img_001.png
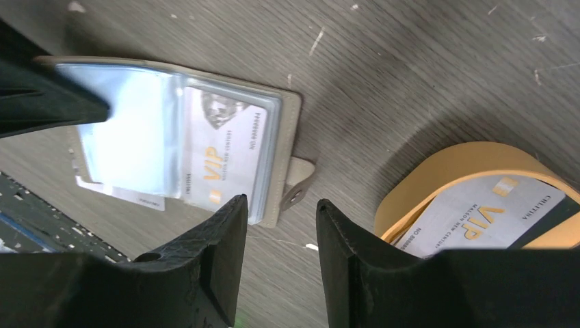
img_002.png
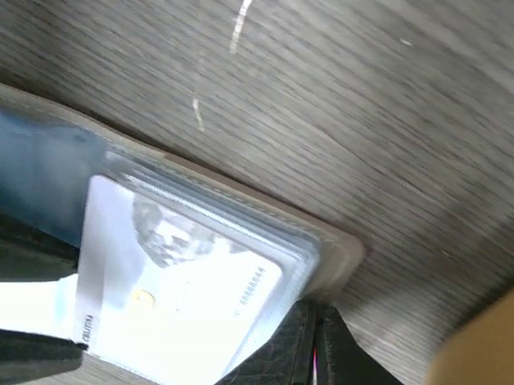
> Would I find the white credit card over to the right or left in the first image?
right
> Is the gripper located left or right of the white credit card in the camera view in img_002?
right
